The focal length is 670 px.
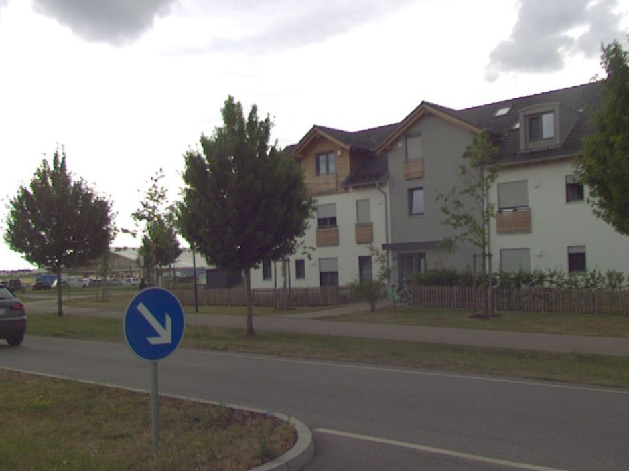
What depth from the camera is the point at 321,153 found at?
37.1 metres

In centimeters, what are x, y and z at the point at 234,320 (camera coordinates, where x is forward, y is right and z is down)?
(2577, -309, 322)

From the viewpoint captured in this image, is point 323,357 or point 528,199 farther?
point 528,199

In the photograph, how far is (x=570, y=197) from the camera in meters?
28.4

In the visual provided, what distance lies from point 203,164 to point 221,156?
92 centimetres

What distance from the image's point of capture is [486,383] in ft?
29.5

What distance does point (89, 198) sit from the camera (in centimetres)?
2802

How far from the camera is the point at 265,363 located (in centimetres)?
1151

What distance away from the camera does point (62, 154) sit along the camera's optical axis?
2848 centimetres

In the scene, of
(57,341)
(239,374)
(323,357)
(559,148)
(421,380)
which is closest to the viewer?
(421,380)

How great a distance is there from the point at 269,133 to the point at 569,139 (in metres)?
14.5

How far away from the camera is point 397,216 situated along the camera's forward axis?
111 feet

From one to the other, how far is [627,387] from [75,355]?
33.5ft

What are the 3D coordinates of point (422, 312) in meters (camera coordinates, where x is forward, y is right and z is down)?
(26.02, 4.18, 2.94)

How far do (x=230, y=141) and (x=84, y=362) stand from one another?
9.56m

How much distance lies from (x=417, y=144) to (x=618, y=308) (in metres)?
13.3

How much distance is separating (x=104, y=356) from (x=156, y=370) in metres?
2.77

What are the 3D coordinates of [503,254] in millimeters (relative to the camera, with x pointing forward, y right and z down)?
(29920, 8403, 829)

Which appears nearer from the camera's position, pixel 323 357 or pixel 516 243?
pixel 323 357

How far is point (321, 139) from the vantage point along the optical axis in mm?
36758

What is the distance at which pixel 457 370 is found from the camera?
34.0 feet

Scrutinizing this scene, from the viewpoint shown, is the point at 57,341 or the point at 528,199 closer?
the point at 57,341

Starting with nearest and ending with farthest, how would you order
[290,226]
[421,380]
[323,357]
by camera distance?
[421,380], [323,357], [290,226]
